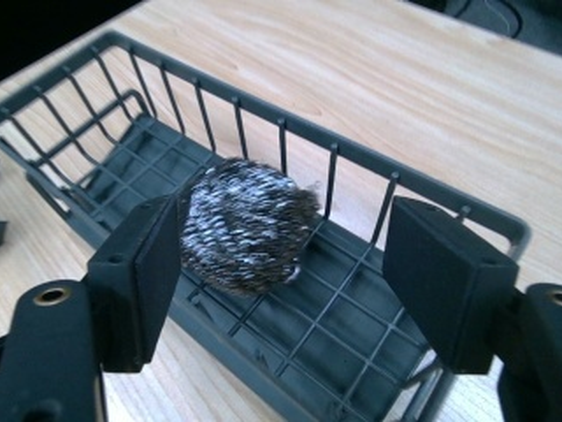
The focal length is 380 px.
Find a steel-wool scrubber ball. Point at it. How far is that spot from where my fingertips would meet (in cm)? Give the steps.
Where the fingertips would meet: pixel (282, 233), depth ≈ 11.2 cm
Steel-wool scrubber ball: pixel (252, 215), depth ≈ 15.0 cm
Forward = object depth - fingertip depth = 15.0 - 11.2 = 3.8 cm
Right of the fingertips ≈ -0.9 cm
Down from the fingertips ≈ -0.5 cm
Total distance = √(forward² + right² + down²) = √(3.8² + (-0.9)² + (-0.5)²) = 3.9 cm
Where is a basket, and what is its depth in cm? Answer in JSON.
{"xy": [136, 146], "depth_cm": 25.9}
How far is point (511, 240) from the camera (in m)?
0.125
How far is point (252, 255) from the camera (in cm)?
15.0
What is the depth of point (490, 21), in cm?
137.9
